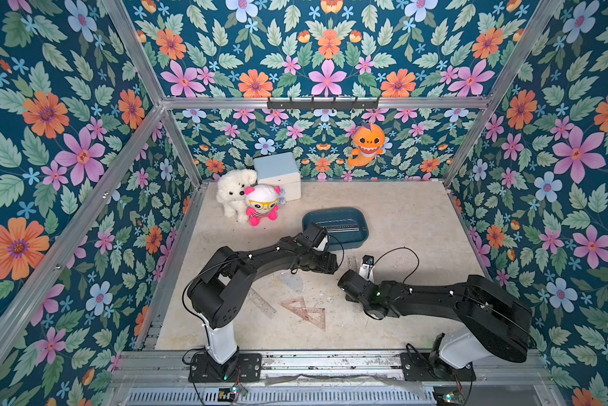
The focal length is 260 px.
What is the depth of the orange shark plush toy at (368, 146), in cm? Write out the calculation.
Real span ≈ 10.8 cm
Opposite edges: (354, 144), (382, 149)
Span in the image = √((382 - 354)² + (149 - 144)²) = 28 px
Depth = focal length × real span / span in the image = 260 × 10.8 / 28 = 100.3 cm
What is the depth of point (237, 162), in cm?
118.5
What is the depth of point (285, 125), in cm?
104.6
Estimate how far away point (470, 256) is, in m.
0.986
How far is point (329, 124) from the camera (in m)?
1.045
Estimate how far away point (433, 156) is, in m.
1.166
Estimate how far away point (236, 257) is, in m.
0.527
